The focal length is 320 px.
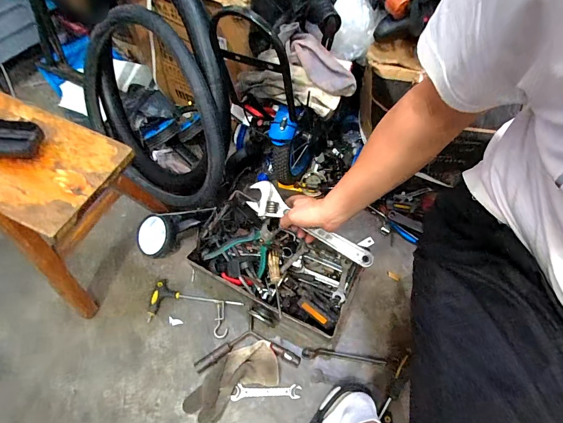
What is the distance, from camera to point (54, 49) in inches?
44.93

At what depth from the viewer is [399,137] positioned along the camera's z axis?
40.9 cm

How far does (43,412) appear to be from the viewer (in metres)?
0.646

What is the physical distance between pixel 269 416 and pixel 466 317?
517mm

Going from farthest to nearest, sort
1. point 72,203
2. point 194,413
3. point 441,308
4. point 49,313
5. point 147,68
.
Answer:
point 147,68, point 49,313, point 194,413, point 72,203, point 441,308

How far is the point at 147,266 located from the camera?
2.650ft

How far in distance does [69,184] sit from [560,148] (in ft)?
1.748

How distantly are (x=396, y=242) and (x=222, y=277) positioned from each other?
0.459 meters

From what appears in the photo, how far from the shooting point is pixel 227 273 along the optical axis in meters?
0.699

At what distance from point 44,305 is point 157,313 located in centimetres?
24.7

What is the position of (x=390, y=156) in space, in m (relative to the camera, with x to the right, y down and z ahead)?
(0.154, -0.075, 0.432)

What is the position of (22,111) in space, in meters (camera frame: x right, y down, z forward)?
(-0.382, -0.147, 0.511)

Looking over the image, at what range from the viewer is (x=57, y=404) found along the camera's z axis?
0.652 meters

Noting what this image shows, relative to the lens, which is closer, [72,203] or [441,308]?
[441,308]

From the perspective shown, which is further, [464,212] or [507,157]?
[464,212]

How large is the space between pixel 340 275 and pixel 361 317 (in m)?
0.112

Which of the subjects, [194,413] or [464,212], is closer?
[464,212]

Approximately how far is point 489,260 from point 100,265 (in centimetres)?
81.6

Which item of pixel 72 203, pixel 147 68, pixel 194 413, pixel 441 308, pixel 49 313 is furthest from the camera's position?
pixel 147 68

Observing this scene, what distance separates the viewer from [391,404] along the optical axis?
24.91 inches

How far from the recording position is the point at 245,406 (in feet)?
2.124

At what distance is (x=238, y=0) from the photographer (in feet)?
2.243

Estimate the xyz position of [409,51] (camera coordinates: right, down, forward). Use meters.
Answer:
(0.265, -0.324, 0.640)
